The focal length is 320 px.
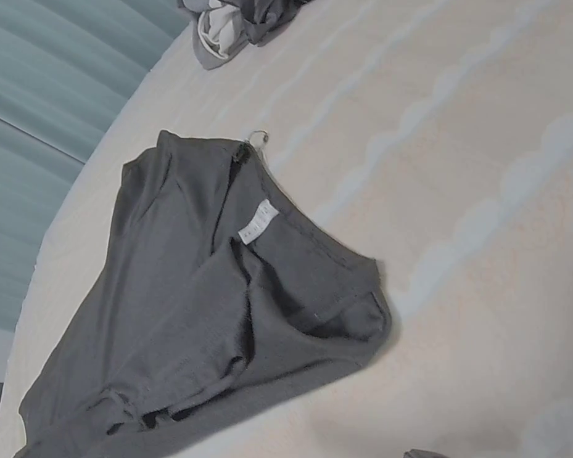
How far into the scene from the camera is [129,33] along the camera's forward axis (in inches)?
50.83

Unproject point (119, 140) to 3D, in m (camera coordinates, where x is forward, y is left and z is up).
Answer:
(0.815, 0.447, 0.259)

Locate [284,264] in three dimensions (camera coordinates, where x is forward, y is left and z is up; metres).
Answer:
(0.188, 0.001, -0.020)

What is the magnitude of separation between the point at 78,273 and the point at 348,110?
0.542 metres

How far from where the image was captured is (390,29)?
0.793 feet

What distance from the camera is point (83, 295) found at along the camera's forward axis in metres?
0.430

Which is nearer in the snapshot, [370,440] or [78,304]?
[370,440]

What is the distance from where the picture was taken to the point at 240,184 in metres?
0.263

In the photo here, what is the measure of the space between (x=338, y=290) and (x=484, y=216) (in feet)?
0.242

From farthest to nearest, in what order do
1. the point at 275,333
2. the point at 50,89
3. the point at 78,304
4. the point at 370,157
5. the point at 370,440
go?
the point at 50,89 → the point at 78,304 → the point at 370,157 → the point at 275,333 → the point at 370,440

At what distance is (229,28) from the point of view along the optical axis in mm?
426

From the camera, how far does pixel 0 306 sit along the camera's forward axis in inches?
70.18

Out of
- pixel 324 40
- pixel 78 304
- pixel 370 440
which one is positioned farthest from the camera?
pixel 78 304

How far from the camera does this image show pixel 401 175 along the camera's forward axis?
0.167 metres

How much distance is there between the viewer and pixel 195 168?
315 millimetres

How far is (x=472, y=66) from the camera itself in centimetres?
17.2

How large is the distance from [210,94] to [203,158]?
173 millimetres

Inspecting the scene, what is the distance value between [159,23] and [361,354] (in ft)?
5.489

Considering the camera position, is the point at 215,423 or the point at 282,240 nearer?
the point at 215,423

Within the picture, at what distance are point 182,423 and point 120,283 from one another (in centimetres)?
21.4

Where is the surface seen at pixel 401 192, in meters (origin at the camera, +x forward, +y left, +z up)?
(0.163, -0.059, 0.020)

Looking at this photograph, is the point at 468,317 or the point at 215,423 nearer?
the point at 468,317

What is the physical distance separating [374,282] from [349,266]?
1.9 centimetres
